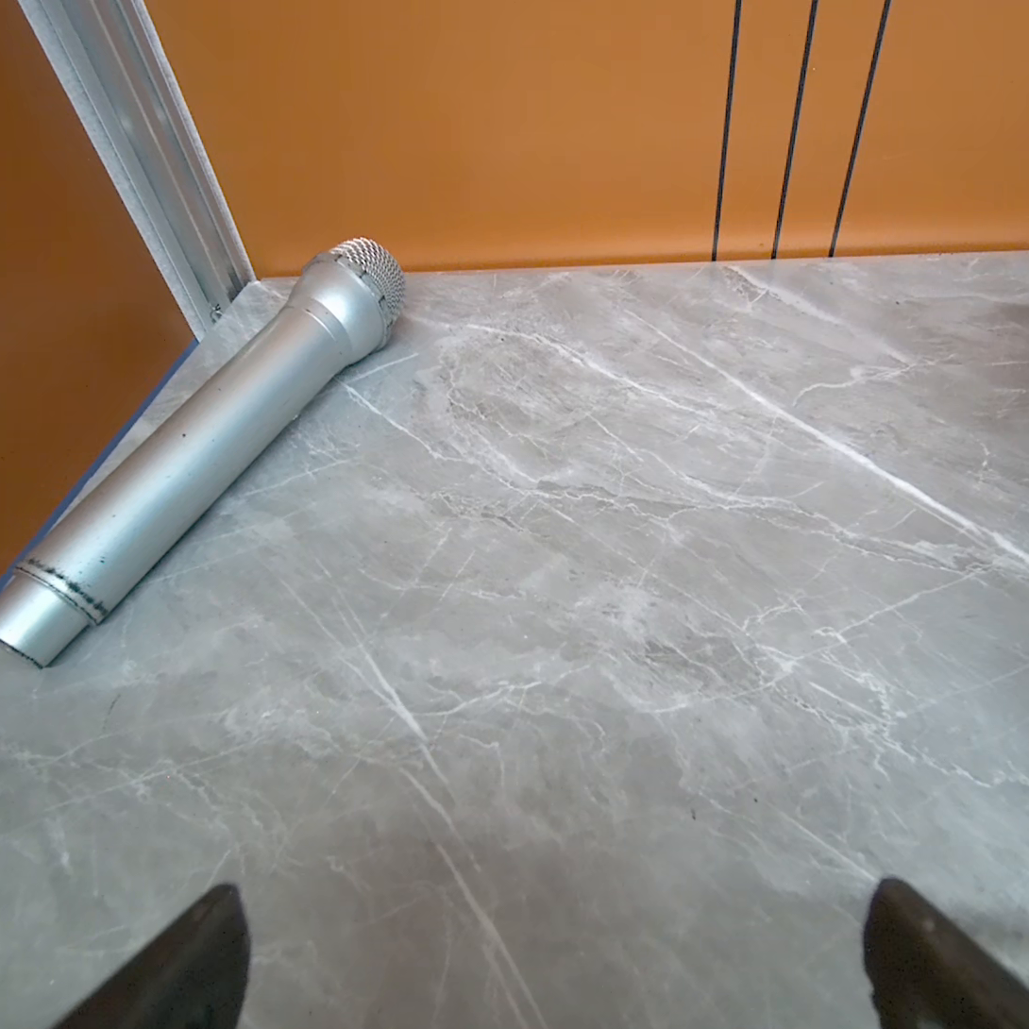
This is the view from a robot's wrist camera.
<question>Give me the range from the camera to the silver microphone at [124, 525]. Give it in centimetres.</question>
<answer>The silver microphone at [124, 525] lies at roughly 23.4 cm from the camera.</answer>
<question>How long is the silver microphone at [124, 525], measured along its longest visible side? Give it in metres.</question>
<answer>The object referred to as the silver microphone at [124, 525] is roughly 0.224 m long.</answer>
